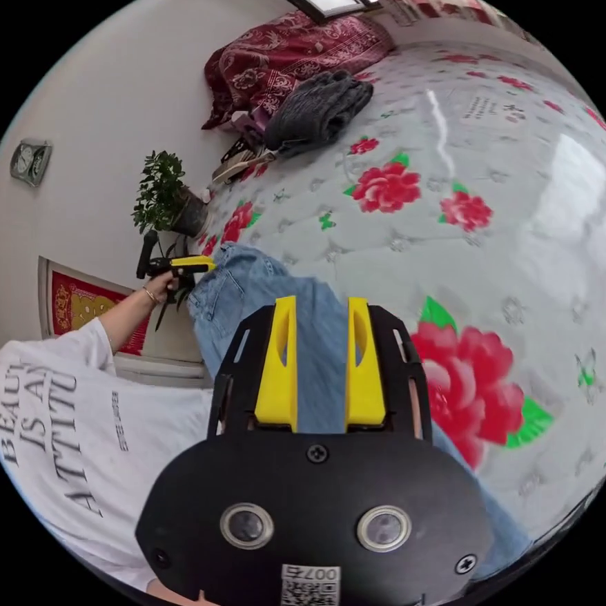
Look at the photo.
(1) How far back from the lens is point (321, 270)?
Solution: It's 14.6 inches away.
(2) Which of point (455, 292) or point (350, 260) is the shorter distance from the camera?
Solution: Point (455, 292) is nearer.
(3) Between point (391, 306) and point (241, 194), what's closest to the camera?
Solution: The closer one is point (391, 306).
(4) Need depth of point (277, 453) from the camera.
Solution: 1.7 inches or so.
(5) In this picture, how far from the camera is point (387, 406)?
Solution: Somewhere near 2.3 inches.
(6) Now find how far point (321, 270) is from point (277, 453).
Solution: Estimated: 13.6 inches.
